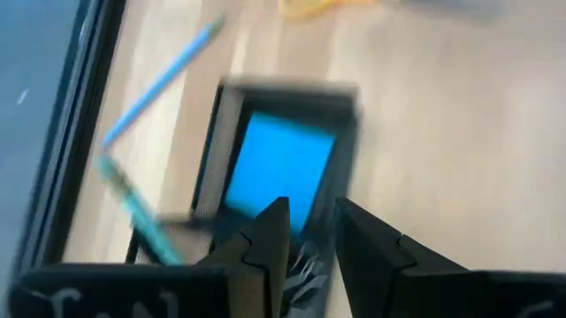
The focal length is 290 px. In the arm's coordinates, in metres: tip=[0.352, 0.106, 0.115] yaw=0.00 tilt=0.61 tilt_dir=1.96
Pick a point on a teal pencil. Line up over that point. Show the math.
Teal pencil: pixel (150, 229)
Where the gripper would land: (340, 218)
Offset right in the image ≈ -0.095 m
Offset up in the image ≈ -0.007 m
Image right, in the arm's axes = (cos(yaw), sin(yaw)) = (cos(0.00), sin(0.00)) = (1.000, 0.000)
Image up, in the arm's axes = (-sin(yaw), cos(yaw)) = (0.000, 1.000)
Move = offset right × image right + offset up × image up = -0.095 × (1.000, 0.000) + (-0.007) × (0.000, 1.000) = (-0.095, -0.007) m
Target = tip + move = (0.352, 0.106) + (-0.095, -0.007) = (0.257, 0.099) m
Distance to move = √((-0.095)² + (-0.007)²) = 0.095 m
Already lined up (within 0.02 m)? 0.095 ≥ 0.02, so no
